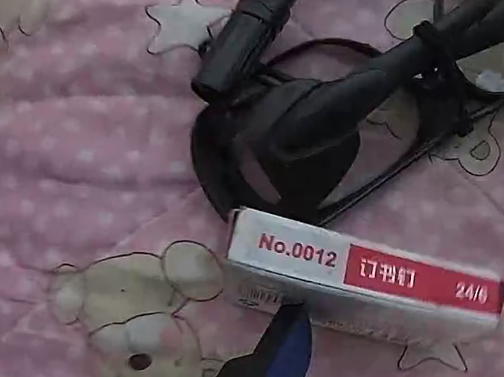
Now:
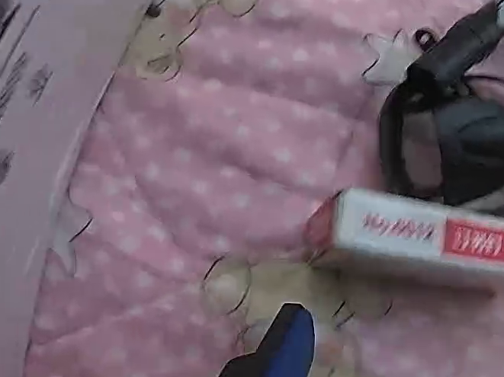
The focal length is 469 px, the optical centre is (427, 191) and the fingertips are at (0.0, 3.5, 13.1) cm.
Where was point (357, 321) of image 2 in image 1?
[193, 305]
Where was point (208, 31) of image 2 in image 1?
[14, 56]
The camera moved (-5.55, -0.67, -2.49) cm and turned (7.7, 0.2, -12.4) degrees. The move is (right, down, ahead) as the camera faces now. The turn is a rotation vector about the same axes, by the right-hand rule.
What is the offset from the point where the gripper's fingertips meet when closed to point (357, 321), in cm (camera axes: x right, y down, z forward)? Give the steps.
Same point in image 1: (193, 305)
Lens distortion: too large to triangulate
Estimated depth ~ 14.2 cm
Right of the camera ~ -2.2 cm
Down from the camera ~ 4.1 cm
From the fingertips = (right, down, depth) - fingertips = (-2.2, 4.1, 14.2) - (0.0, 3.5, 13.1) = (-2.2, 0.6, 1.1) cm
Would the fingertips close on that exact spot? maybe
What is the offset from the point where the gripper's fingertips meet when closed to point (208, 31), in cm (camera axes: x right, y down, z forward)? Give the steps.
Same point in image 1: (14, 56)
Lens distortion: too large to triangulate
Estimated depth ~ 13.8 cm
Right of the camera ~ -7.3 cm
Down from the camera ~ -5.3 cm
From the fingertips = (right, down, depth) - fingertips = (-7.3, -5.3, 13.8) - (0.0, 3.5, 13.1) = (-7.3, -8.8, 0.7) cm
Would the fingertips close on that exact spot? no
